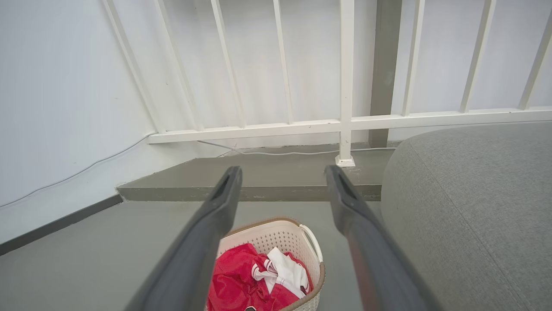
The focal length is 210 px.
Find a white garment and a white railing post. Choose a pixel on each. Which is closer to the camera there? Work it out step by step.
White garment: at (286, 272), depth ≈ 49.7 cm
White railing post: at (343, 159), depth ≈ 85.5 cm
Comparison: 49.7 < 85.5
Closer: white garment
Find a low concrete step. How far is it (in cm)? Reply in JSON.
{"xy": [282, 177], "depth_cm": 85.0}
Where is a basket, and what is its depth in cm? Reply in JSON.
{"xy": [278, 232], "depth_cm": 57.5}
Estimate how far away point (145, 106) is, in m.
0.915
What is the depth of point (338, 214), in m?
0.087
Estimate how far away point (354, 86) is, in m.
0.968
